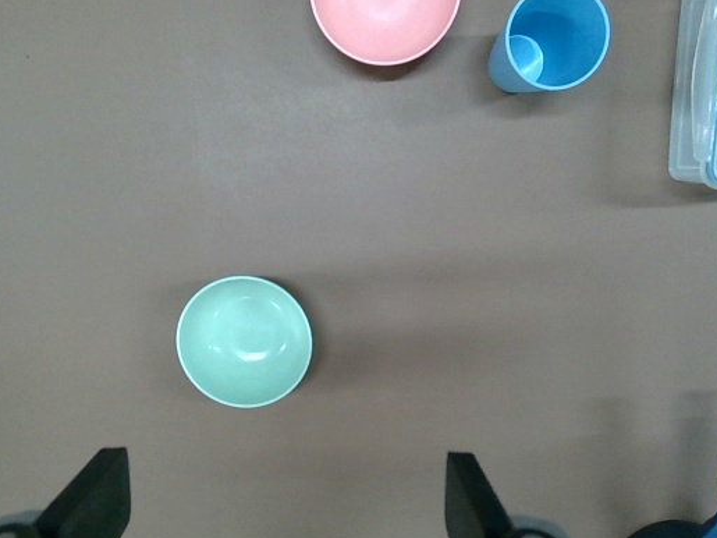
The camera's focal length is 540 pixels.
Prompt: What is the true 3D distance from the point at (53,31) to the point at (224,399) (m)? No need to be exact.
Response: approximately 0.41 m

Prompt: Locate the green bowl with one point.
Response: (242,343)

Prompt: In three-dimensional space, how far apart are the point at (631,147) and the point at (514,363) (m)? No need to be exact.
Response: approximately 0.25 m

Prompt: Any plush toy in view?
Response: no

